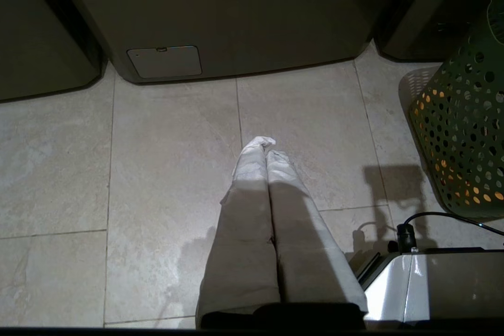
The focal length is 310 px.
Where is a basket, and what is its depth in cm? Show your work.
Position in the image: (474, 140)
Opposite edges: (469, 35), (469, 218)
Size in pixels = 218 - 35 = 183 px
Real size ≈ 36.5 cm
Depth = focal length * real size / size in pixels = 310 * 36.5 / 183 = 61.8 cm
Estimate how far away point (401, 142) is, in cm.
74.8
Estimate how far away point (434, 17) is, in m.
0.672
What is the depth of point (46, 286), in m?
0.676
